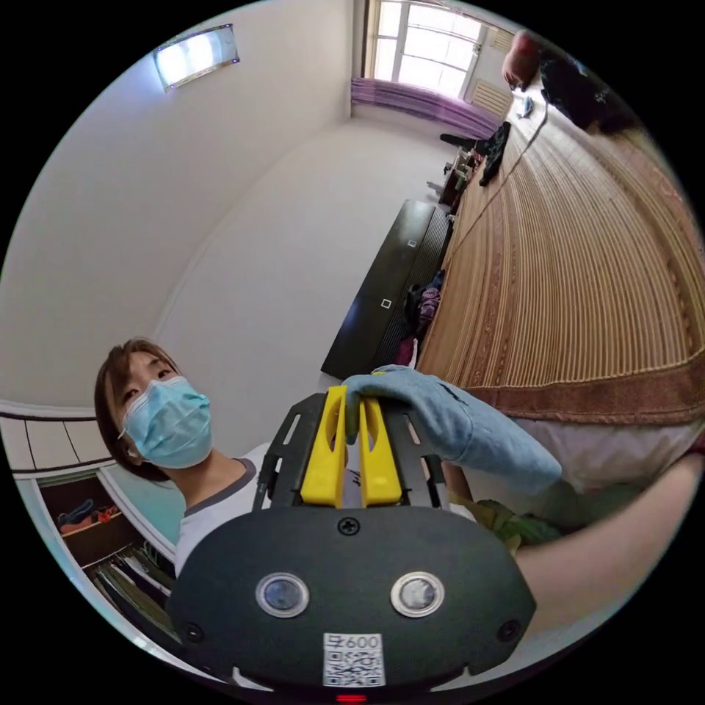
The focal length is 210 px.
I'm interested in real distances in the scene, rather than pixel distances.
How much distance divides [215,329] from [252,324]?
394 millimetres

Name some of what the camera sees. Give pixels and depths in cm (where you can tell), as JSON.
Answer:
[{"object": "person", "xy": [176, 440]}, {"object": "jeans", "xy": [454, 429]}, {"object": "striped bamboo mat", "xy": [588, 279]}, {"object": "dark headboard", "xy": [389, 293], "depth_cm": 158.2}]

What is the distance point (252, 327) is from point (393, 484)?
1815 mm

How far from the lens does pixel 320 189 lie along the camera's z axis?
1.771 metres

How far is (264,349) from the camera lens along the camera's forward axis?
160.4 cm

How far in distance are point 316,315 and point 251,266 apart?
83.6 centimetres

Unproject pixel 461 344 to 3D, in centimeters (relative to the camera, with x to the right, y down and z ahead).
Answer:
(37.7, -6.9, 66.6)

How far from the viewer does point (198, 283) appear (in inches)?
65.90

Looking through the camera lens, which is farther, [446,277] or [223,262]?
[223,262]

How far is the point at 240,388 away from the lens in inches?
62.08

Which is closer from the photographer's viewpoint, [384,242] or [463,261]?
[463,261]

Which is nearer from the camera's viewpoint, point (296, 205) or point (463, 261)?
point (463, 261)

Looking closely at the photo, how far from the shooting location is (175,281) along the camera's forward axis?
1.677m

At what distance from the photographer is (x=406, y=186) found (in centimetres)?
176.8

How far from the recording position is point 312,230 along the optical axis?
1.712 meters

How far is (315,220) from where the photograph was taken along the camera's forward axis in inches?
67.89

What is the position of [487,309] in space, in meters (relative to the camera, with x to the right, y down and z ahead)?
(0.415, -0.170, 0.555)

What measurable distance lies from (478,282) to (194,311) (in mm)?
2240
